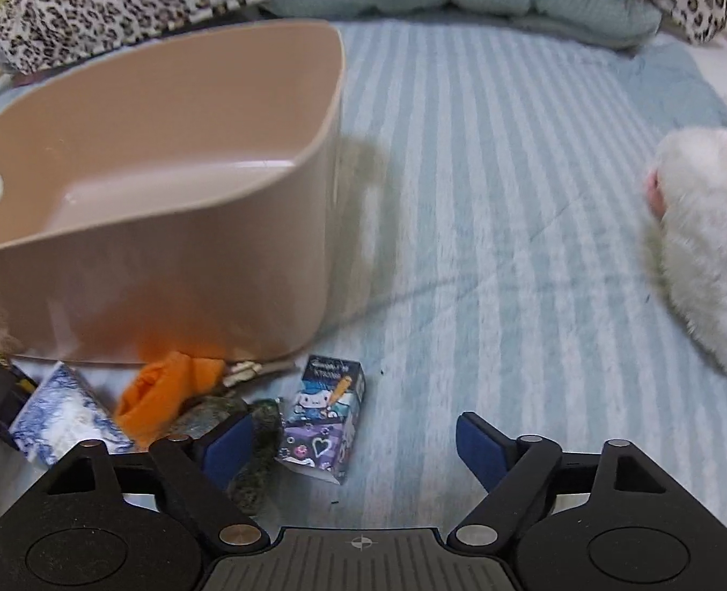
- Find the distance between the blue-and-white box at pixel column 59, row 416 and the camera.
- The depth is 148 millimetres.
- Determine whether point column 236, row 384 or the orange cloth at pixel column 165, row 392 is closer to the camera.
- Should be the orange cloth at pixel column 165, row 392.
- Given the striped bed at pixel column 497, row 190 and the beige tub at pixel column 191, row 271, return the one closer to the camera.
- The beige tub is the nearer one.
